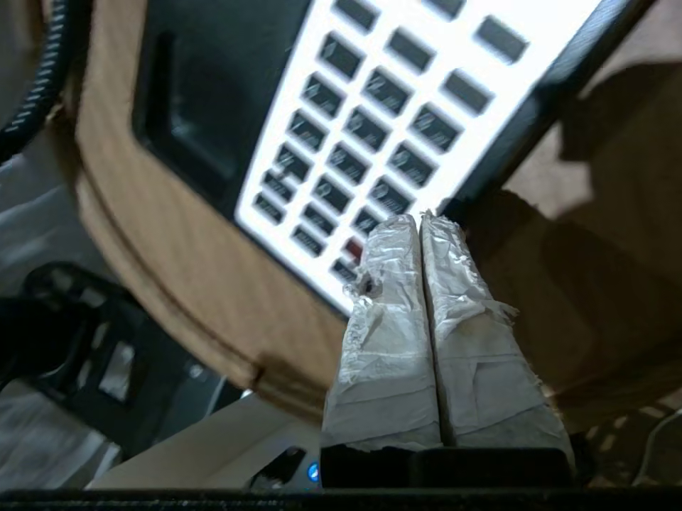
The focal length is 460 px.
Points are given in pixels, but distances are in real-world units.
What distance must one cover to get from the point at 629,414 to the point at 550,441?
0.472 ft

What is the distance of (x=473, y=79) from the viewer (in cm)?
12.7

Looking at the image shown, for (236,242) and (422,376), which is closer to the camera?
(422,376)

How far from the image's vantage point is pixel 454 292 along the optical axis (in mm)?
89

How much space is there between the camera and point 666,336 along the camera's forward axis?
6.39 inches

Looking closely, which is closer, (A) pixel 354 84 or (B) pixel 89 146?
(A) pixel 354 84

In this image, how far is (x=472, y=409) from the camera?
0.069 meters

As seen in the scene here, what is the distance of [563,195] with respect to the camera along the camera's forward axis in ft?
0.541

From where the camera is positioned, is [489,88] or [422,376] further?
[489,88]

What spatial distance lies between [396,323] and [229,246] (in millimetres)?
187

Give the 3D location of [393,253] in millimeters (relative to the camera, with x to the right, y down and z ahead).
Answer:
(12, 0, 100)

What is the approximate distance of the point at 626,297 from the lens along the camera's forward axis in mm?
165

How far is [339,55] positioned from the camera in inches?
5.79

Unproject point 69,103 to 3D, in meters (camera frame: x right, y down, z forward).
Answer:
(-0.158, -0.089, 0.282)

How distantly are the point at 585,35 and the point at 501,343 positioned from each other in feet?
0.271

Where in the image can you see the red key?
(354, 249)

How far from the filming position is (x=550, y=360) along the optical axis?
18.6cm

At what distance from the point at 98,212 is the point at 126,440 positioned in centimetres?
30.2
